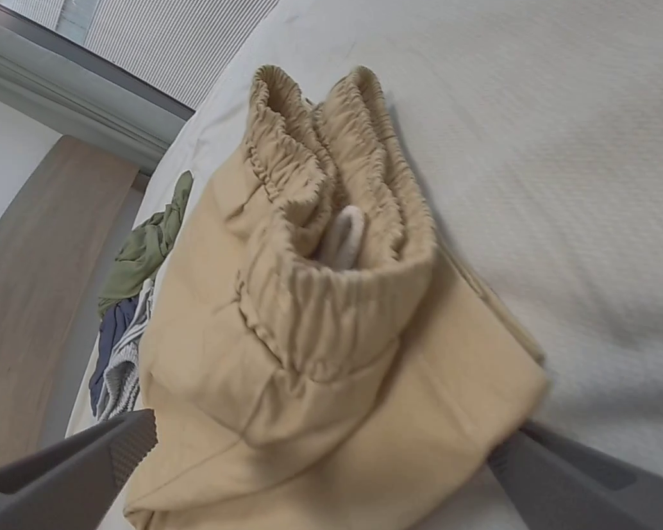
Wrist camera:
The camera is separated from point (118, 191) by 120.1 cm.
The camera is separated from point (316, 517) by 9.2 cm.
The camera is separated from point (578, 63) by 8.4 cm.
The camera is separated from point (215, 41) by 121.8 cm.
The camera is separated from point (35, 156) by 103.6 cm.
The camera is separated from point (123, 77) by 123.1 cm.
